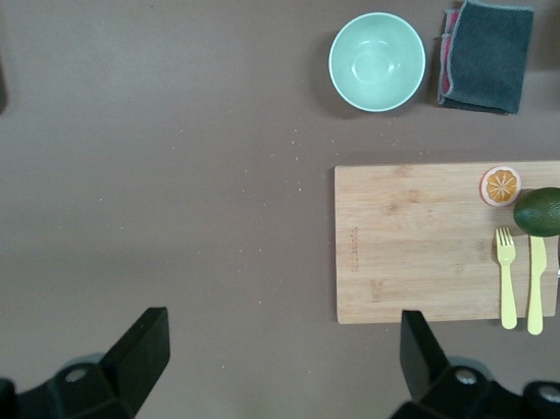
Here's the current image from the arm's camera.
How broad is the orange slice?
5.5cm
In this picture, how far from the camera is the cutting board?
56.1cm
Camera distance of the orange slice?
54.8cm
